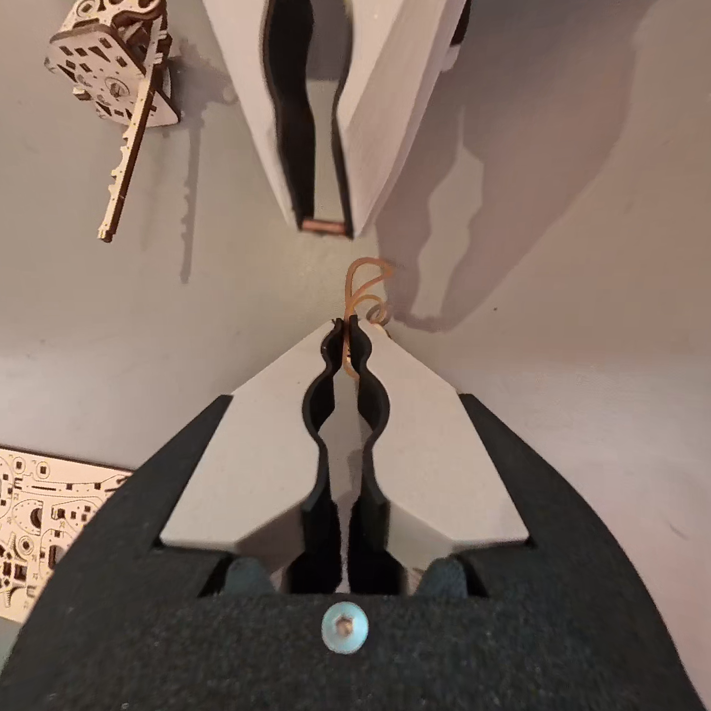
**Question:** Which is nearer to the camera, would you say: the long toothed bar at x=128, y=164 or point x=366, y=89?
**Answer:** Point x=366, y=89

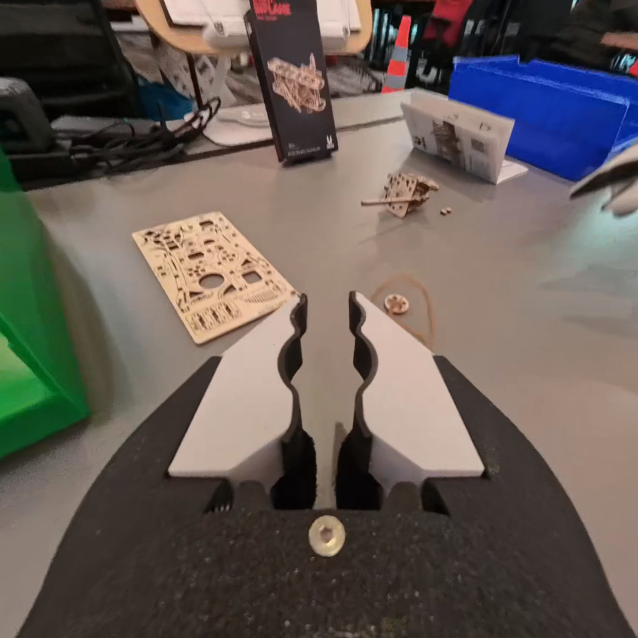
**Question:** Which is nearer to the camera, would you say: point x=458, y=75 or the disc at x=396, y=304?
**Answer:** The disc at x=396, y=304

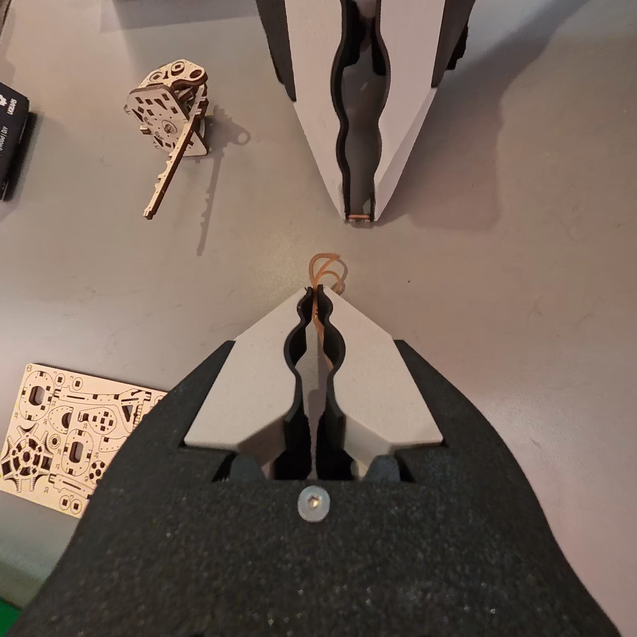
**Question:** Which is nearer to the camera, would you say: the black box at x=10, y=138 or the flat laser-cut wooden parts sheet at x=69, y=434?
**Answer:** The flat laser-cut wooden parts sheet

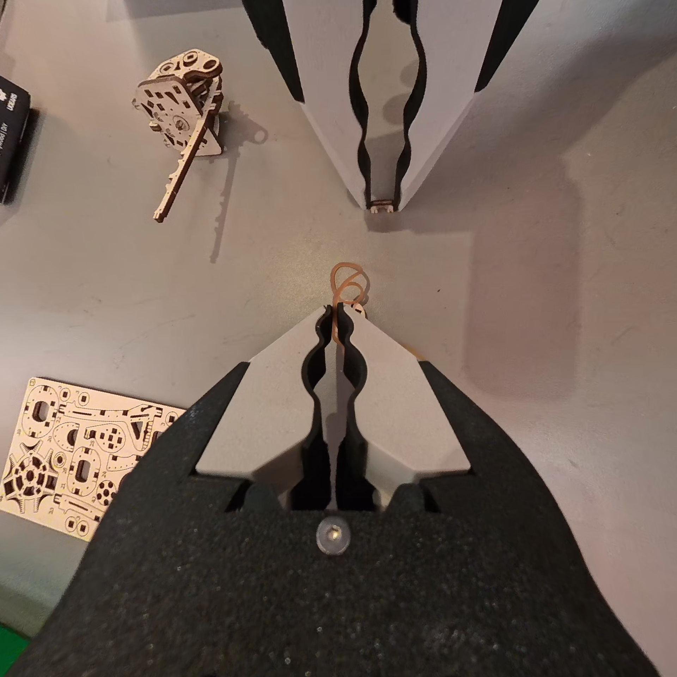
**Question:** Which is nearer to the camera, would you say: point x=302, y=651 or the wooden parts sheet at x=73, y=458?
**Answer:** Point x=302, y=651

